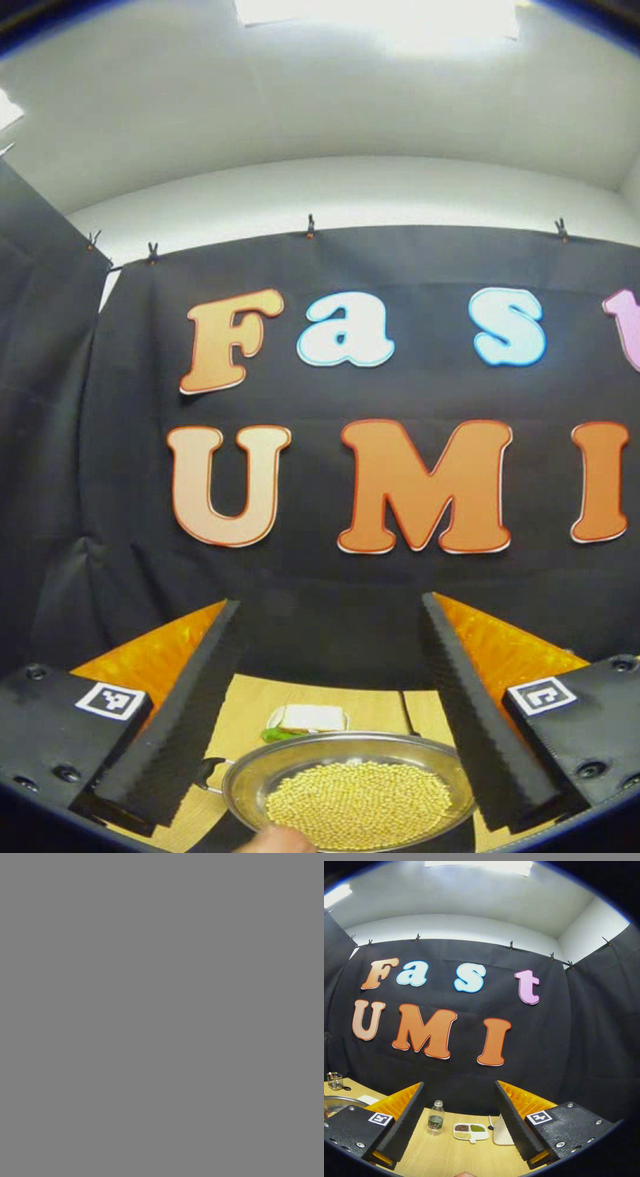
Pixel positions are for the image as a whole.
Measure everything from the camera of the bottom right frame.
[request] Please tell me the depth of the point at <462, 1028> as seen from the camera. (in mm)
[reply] Approx. 770 mm
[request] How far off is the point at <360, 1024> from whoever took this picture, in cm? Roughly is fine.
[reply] Approx. 67 cm
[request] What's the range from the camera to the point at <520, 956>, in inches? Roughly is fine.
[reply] Approx. 37 in
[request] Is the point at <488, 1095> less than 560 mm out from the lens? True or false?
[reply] False
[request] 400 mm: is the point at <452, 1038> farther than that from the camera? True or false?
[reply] True
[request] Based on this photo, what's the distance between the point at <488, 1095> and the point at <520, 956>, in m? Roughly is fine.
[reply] Approx. 1.09 m
